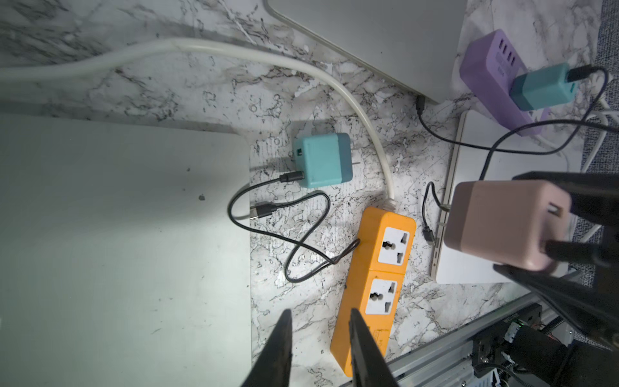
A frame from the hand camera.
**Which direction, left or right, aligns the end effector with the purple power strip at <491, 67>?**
right

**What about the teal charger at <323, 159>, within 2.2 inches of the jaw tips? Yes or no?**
no

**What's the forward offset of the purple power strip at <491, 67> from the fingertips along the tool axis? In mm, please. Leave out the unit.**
221

